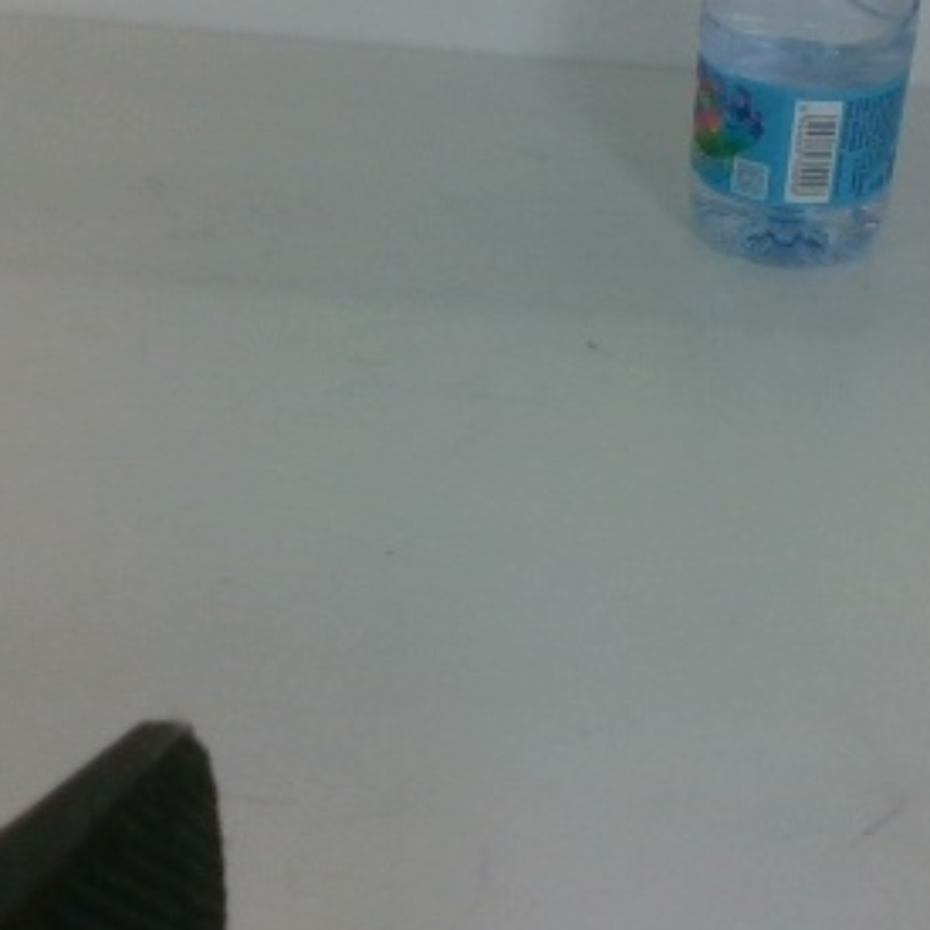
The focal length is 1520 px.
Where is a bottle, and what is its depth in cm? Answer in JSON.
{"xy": [809, 15], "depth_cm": 44.2}
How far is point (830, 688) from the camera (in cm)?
32.2
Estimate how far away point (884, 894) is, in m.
0.277
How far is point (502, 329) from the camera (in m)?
0.441
